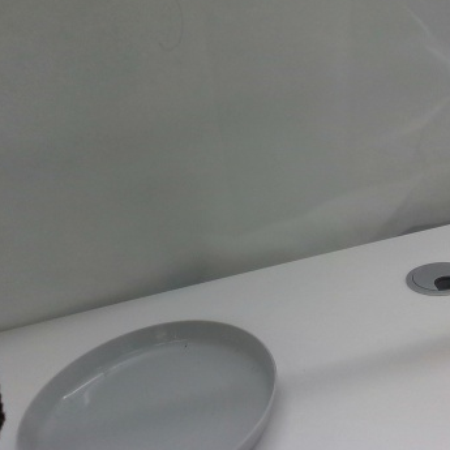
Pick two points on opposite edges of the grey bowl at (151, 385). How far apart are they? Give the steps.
True span ≈ 18.1 cm
Edge pixels: (46, 385), (274, 385)
Span in the image = 274 − 46 = 228 px
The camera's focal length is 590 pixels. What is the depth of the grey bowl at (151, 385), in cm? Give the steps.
Distance from the camera = focal length × true span / span in the image = 590 × 18.1 / 228 = 46.8 cm
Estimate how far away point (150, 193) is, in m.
0.597
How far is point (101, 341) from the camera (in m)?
0.557
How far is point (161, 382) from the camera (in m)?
0.462
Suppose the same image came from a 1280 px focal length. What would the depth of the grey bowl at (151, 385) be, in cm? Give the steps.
Distance from the camera = focal length × true span / span in the image = 1280 × 18.1 / 228 = 101.6 cm
